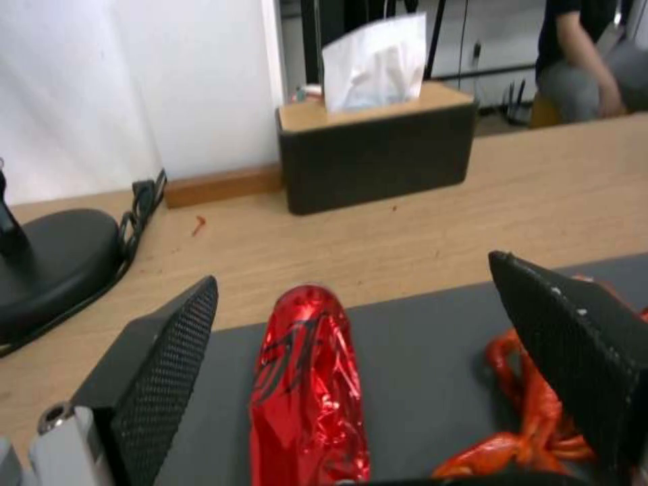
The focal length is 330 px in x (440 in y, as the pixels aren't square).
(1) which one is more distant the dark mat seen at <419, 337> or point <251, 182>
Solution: point <251, 182>
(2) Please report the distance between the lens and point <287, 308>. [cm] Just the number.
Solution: 22.2
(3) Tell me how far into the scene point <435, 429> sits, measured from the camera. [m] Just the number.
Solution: 0.215
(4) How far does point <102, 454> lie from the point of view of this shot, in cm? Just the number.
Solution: 6.7
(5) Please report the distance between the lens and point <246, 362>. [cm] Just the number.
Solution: 26.2
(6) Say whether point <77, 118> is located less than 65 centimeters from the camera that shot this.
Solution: yes
